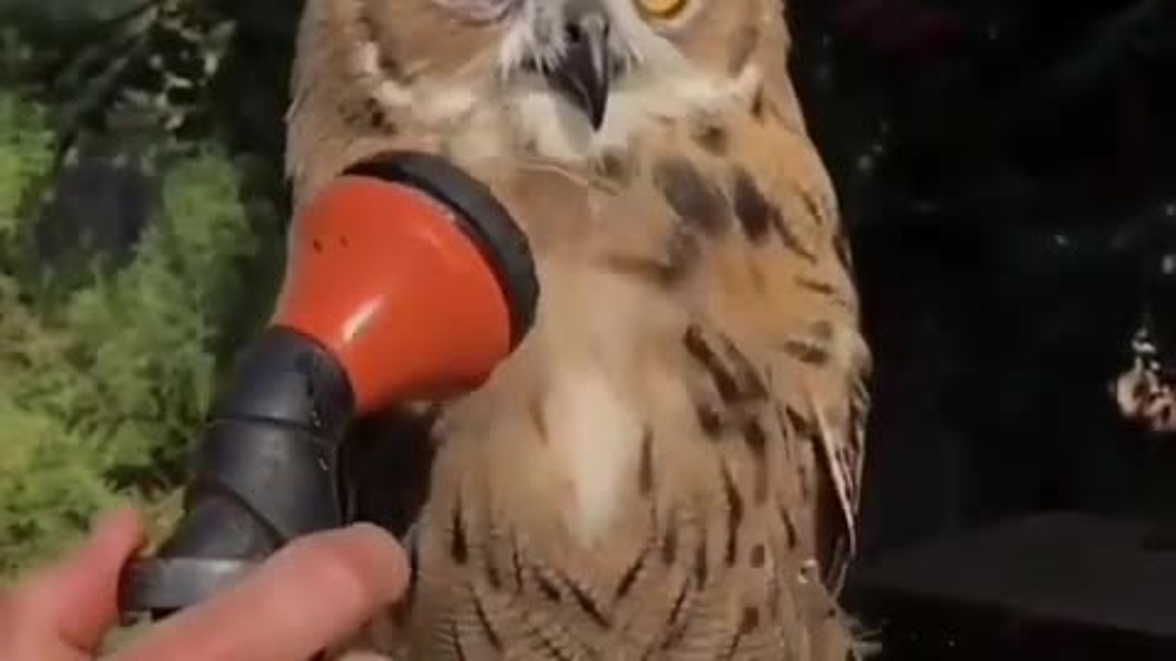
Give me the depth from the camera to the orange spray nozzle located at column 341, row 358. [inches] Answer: roughly 42.4 inches
